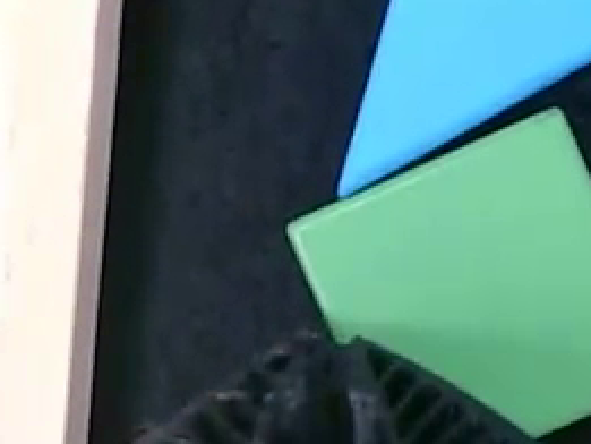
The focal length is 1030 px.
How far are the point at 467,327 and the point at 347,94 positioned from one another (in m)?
0.033

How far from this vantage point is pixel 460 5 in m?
0.119

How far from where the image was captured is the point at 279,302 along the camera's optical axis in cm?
13.2

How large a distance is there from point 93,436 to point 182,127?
4.2cm

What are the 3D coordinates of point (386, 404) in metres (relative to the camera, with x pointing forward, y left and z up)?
(0.115, -0.010, -0.021)

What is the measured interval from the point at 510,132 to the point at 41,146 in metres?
0.057

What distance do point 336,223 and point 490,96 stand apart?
0.078ft

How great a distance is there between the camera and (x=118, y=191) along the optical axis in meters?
0.133

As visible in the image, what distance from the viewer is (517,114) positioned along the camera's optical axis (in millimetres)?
126

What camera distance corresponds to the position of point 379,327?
0.125 meters

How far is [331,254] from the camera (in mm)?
125

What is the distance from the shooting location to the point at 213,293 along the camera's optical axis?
0.437 feet

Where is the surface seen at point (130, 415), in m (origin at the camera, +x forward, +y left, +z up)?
(0.136, 0.021, -0.025)

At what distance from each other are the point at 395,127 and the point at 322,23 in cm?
1.7

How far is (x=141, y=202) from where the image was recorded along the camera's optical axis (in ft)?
0.437

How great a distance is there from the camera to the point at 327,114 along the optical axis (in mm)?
129

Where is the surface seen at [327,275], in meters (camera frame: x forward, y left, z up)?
(0.125, -0.004, -0.006)

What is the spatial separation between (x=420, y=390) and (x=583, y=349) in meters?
0.022
